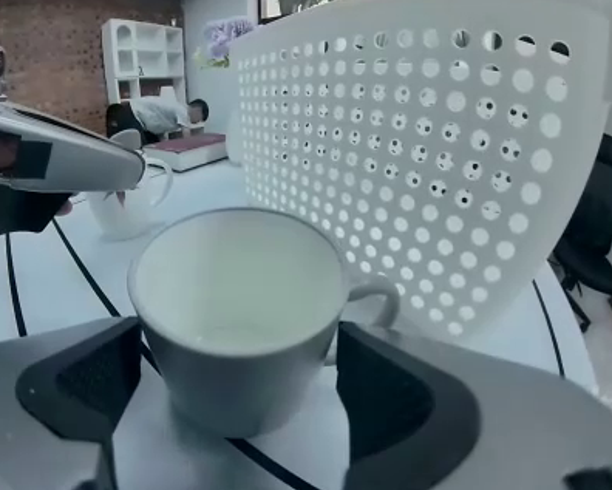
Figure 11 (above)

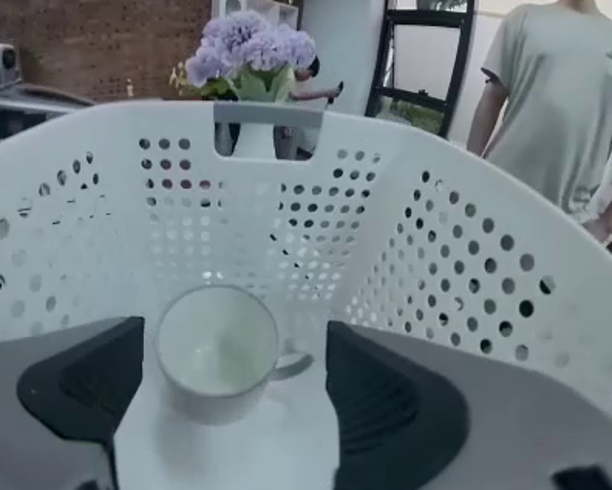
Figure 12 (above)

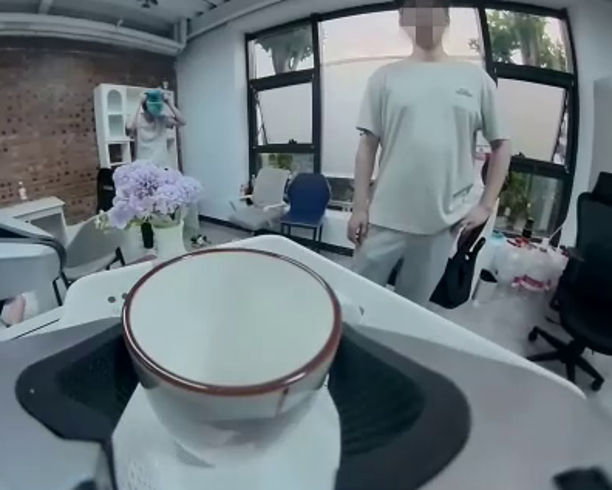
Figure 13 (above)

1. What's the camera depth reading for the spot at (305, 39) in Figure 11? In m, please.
0.143 m
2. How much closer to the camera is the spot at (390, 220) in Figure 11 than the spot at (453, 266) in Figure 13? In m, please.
0.989 m
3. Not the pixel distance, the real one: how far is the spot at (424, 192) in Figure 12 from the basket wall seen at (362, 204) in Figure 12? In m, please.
0.052 m
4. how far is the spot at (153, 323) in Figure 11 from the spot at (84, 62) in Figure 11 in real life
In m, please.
3.104 m
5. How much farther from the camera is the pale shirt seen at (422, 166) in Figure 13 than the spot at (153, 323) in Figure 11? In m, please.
0.702 m
